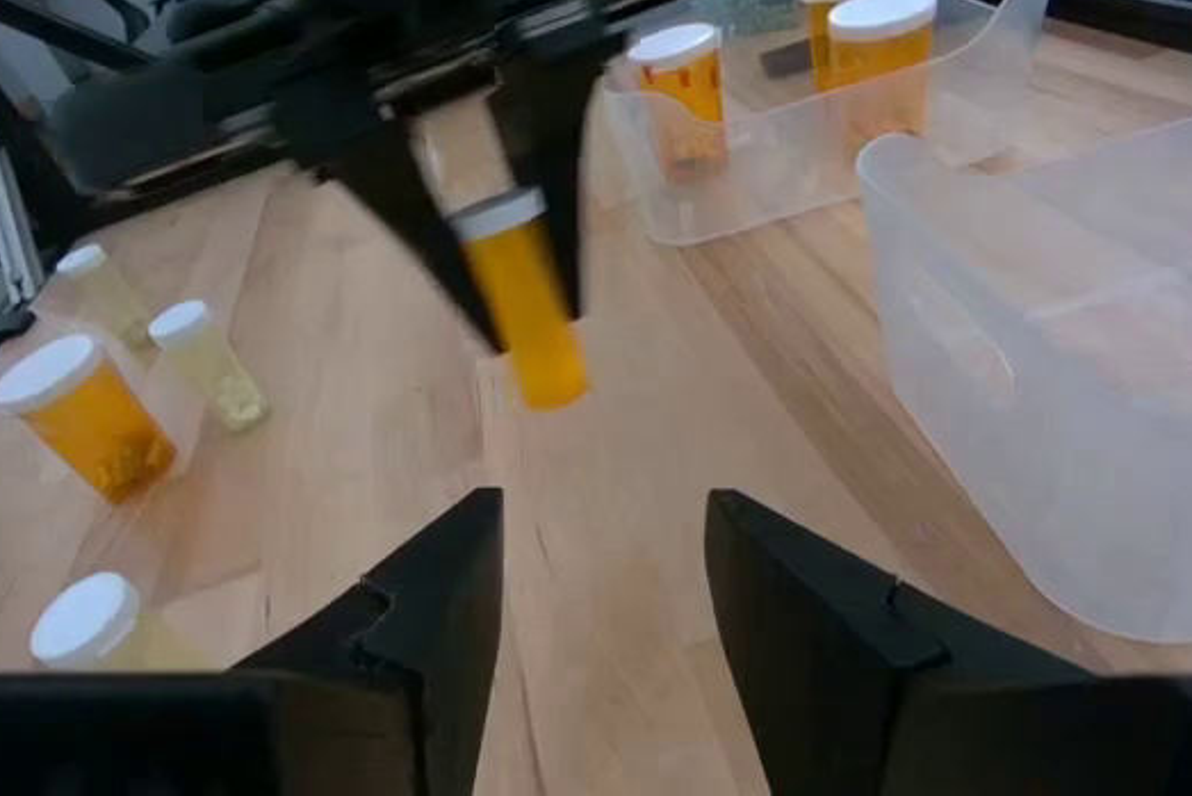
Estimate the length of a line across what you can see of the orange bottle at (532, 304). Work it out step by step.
Actual size ≈ 6.5 cm
Edges: (492, 200), (570, 402)
Size in pixels = √((570 − 492)² + (402 − 200)²) = 217 px
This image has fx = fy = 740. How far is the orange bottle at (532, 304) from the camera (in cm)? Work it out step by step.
Depth = focal length × actual size ÷ size in pixels = 740 × 6.5 ÷ 217 = 22.2 cm
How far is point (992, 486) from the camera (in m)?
0.199
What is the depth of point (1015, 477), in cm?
18.3
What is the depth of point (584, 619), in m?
0.221
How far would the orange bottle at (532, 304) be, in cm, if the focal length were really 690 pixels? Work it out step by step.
Depth = focal length × actual size ÷ size in pixels = 690 × 6.5 ÷ 217 = 20.7 cm
